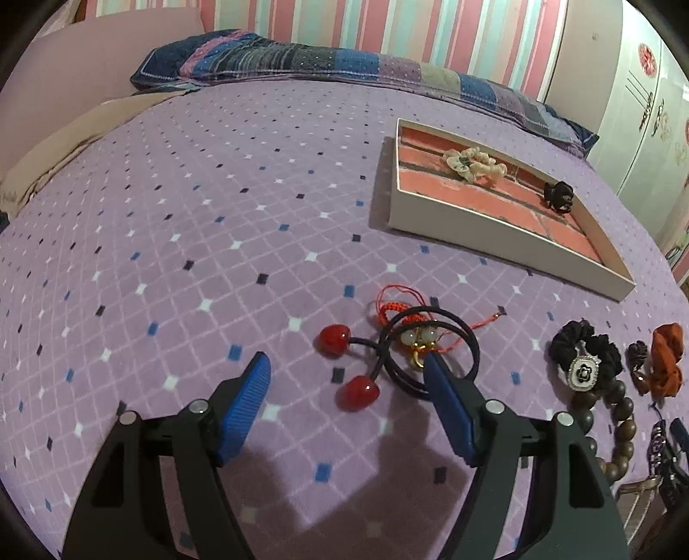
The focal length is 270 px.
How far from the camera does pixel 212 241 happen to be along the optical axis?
0.168 m

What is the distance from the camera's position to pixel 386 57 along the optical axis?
2.360ft

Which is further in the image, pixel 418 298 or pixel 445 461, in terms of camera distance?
pixel 418 298

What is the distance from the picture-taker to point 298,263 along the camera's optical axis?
0.165 metres

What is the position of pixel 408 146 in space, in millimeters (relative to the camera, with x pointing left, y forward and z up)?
(-88, 329, 190)

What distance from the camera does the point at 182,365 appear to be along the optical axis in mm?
109

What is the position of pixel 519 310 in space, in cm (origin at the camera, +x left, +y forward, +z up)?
(-12.5, 16.0, -2.0)

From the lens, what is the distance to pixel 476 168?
10.74 inches

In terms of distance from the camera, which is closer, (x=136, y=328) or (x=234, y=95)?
(x=136, y=328)

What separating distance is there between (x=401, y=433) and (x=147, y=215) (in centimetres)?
25.0

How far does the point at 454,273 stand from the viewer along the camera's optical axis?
0.576ft

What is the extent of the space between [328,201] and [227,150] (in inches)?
6.93

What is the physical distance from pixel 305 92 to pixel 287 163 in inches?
19.01

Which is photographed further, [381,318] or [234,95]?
[234,95]

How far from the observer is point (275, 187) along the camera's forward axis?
8.81 inches

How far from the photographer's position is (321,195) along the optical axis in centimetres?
22.1

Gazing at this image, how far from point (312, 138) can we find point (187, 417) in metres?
0.345

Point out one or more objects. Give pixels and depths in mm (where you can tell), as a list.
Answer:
- cream scrunchie (474, 162): 278 mm
- brooch (586, 362)
- black clip (560, 196): 281 mm
- red cord charm (409, 336)
- purple patterned bedspread (172, 216): 183 mm
- white tray (495, 239): 183 mm
